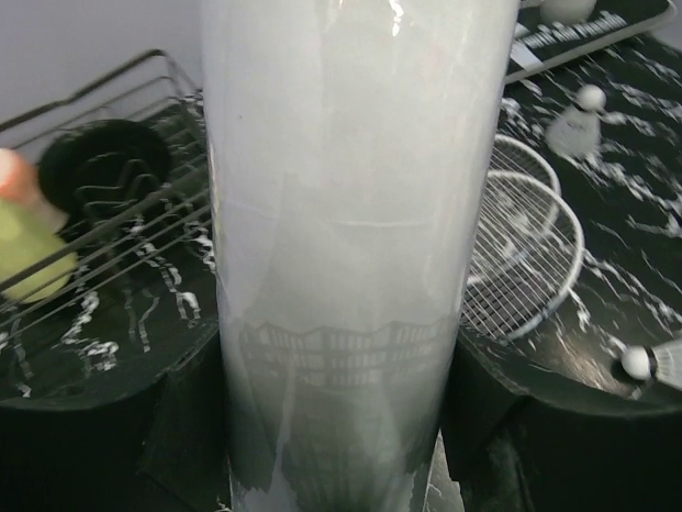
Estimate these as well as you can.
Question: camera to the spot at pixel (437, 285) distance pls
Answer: ~9.7 centimetres

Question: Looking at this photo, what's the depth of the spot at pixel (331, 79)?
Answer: ~7.5 centimetres

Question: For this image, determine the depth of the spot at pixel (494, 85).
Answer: ~8.6 centimetres

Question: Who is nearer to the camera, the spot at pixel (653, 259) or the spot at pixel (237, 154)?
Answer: The spot at pixel (237, 154)

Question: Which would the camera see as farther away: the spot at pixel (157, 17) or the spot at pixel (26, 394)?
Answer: The spot at pixel (157, 17)

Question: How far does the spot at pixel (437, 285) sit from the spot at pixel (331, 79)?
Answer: ~5.0 centimetres

